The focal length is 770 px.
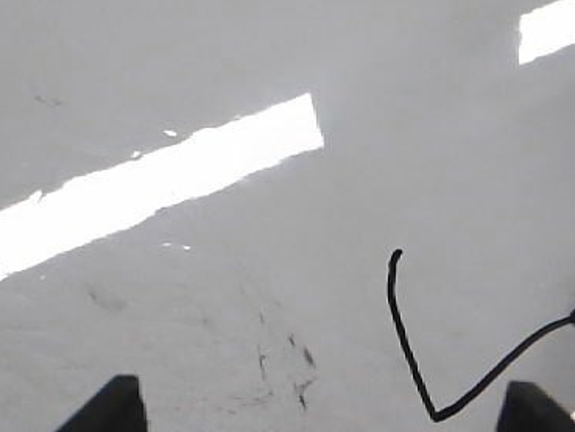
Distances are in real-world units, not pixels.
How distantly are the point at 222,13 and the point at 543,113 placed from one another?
0.137 metres

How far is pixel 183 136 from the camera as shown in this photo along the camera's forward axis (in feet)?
0.872

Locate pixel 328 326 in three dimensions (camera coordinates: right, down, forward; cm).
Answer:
(1.3, 3.6, 24.9)

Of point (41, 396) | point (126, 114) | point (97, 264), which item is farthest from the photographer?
point (126, 114)

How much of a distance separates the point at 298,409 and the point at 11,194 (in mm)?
110

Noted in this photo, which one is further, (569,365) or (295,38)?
(295,38)

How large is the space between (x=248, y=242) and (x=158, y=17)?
9.3 cm

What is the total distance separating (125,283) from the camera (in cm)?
23.8

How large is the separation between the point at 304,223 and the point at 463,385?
7.6 centimetres

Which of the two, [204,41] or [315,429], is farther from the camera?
[204,41]

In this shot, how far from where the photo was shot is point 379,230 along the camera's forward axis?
27.0 centimetres

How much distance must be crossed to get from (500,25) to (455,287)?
130 mm

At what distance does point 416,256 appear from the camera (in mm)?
269

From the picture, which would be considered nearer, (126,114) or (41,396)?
(41,396)

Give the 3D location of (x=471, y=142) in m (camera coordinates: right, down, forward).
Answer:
(0.072, -0.029, 0.298)

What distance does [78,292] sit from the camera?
0.234 meters

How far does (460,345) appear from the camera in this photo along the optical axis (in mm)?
258

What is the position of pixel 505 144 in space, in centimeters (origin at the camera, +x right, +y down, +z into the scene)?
(8.7, -2.9, 30.3)

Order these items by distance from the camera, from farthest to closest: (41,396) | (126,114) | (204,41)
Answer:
(204,41), (126,114), (41,396)

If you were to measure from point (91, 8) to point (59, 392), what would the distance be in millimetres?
136

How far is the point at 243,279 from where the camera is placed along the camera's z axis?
24.9 cm

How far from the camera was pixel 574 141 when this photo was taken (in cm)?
31.3

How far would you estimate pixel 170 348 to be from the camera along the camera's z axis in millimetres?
233
